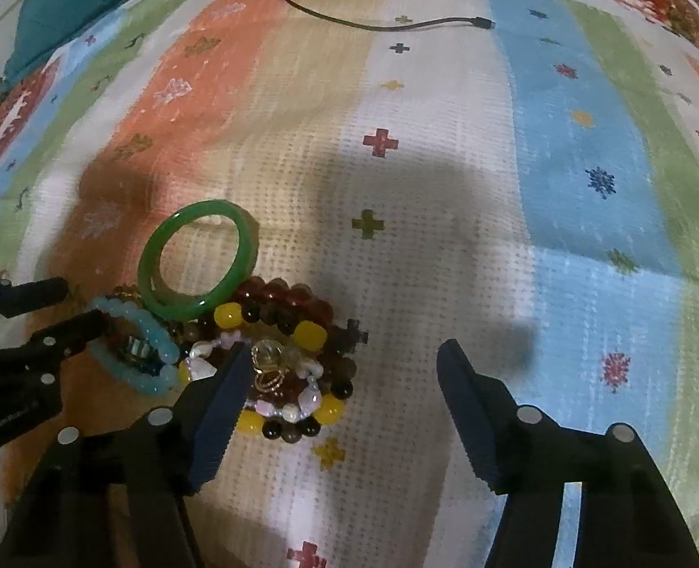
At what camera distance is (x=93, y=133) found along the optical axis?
22.7cm

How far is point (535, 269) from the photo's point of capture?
0.497 ft

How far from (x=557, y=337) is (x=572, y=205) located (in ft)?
0.255

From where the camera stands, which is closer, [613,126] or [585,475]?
[585,475]

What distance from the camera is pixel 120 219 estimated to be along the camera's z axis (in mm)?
194

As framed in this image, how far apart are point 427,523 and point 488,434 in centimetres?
8.6

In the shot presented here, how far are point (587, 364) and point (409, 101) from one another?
0.187 m

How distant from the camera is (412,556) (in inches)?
4.64

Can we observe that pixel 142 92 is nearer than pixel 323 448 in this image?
No

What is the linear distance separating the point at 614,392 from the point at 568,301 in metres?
0.056

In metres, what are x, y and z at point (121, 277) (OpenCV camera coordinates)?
(-0.141, -0.002, 0.180)

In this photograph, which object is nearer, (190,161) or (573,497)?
(573,497)

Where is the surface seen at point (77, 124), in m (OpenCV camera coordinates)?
(-0.277, -0.156, 0.238)

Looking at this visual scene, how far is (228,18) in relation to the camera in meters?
0.264

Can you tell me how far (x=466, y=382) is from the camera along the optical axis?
0.300 ft

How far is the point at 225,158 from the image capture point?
198mm

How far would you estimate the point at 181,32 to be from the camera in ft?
0.878
